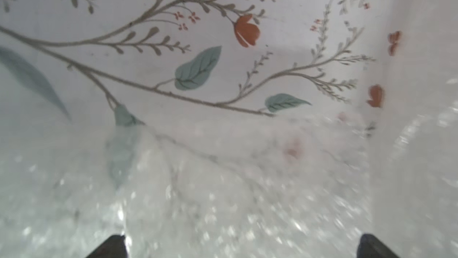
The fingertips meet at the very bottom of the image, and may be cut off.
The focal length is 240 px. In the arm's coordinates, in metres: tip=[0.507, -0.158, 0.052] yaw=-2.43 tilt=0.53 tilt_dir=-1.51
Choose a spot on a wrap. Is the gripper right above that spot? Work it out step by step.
Wrap: at (218, 252)
Going straight down, the gripper lands at: (221, 198)
Error right in the picture ≈ -0.003 m
Error up in the picture ≈ -0.029 m
Picture right, in the arm's axes = (cos(yaw), sin(yaw)) = (cos(-2.43), sin(-2.43)) = (-0.757, -0.653)
Picture up, in the arm's axes = (-sin(yaw), cos(yaw)) = (0.653, -0.757)
Move = error right × picture right + error up × picture up = -0.003 × (-0.757, -0.653) + (-0.029) × (0.653, -0.757) = (-0.017, 0.024) m
Goal = tip + move = (0.507, -0.158) + (-0.017, 0.024) = (0.490, -0.134) m
Length of the move = √((-0.017)² + 0.024²) = 0.029 m
Lined up (within 0.02 m)? 0.029 ≥ 0.02, so no
